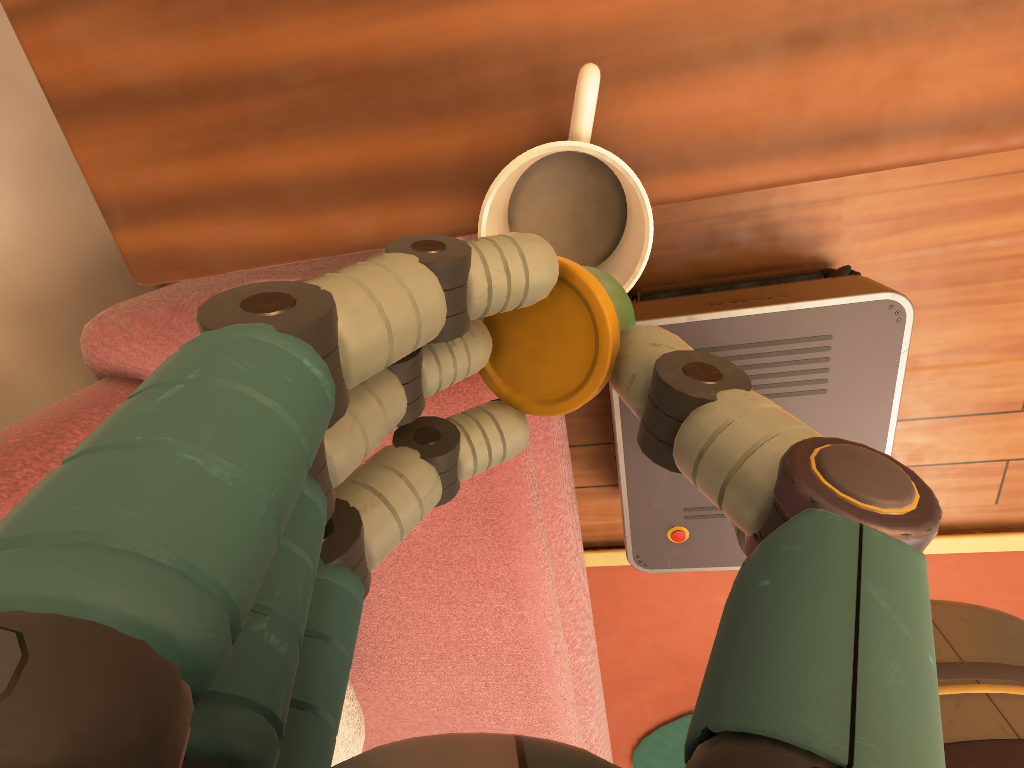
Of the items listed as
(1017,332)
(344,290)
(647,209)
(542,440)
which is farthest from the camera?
(1017,332)

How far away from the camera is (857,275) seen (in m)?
0.975

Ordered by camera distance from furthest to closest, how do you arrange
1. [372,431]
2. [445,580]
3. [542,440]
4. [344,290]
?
[542,440]
[445,580]
[372,431]
[344,290]

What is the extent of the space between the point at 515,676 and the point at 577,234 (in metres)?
1.044

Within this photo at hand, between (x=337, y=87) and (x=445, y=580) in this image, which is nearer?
(x=337, y=87)

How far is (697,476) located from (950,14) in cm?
31.1

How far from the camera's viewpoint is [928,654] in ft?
0.301

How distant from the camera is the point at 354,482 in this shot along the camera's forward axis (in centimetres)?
17.1

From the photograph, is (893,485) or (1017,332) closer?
(893,485)

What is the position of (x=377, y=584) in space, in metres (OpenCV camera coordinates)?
(-0.269, 0.402, 1.013)

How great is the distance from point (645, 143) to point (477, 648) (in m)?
1.038

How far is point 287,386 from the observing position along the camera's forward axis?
0.302 ft

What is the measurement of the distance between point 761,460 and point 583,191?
9.37 inches

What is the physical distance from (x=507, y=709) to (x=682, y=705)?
0.984 metres

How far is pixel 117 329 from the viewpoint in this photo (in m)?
0.877

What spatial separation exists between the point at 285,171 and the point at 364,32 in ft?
0.336

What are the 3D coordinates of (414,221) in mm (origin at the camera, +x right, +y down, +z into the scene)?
(-68, -113, 351)

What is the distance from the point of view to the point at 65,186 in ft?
3.665

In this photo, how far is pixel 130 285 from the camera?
125.0 cm

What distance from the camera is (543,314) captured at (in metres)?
0.196

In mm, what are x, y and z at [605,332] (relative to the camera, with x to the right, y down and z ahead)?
(34, -19, 183)

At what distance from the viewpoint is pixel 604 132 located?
1.030 ft

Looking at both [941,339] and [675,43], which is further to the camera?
[941,339]
